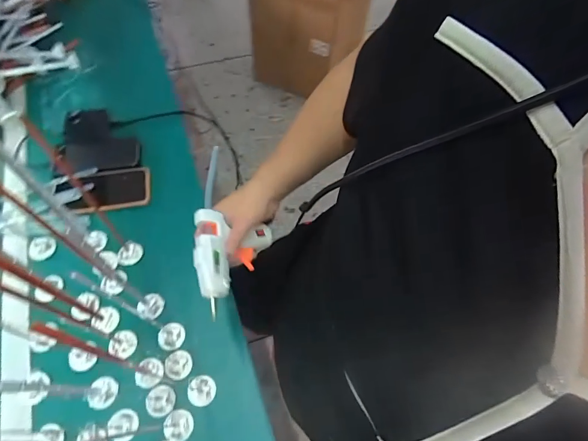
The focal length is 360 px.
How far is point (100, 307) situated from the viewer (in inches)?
21.83

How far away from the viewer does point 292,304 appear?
0.714m

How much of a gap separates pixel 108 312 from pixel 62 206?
0.224 m

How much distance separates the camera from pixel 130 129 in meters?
0.712

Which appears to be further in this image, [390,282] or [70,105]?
[70,105]

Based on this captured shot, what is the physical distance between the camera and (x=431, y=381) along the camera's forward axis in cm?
63.7

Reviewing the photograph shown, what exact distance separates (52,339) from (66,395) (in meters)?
0.082

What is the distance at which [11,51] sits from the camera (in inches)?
29.72

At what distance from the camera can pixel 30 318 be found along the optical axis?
1.708 ft

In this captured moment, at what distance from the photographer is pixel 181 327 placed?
1.794 ft

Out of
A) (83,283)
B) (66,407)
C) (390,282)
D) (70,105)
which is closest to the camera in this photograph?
(66,407)

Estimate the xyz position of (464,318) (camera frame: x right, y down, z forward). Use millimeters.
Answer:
(312, 179, 654)

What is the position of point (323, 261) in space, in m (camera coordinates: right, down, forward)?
(0.059, 0.081, 0.709)

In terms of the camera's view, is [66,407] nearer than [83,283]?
Yes

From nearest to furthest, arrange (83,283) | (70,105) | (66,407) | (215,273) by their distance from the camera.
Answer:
(215,273) → (66,407) → (83,283) → (70,105)

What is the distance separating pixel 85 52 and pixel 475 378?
1.037m

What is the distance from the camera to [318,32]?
143.1 cm

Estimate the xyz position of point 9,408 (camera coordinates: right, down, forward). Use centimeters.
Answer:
(-36.7, 24.2, 46.1)

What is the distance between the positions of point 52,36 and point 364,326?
0.897m

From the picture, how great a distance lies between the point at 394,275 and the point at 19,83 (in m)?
0.841

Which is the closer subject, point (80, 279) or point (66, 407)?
point (66, 407)

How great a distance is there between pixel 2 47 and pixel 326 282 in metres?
0.839

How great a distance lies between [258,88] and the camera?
1.728m
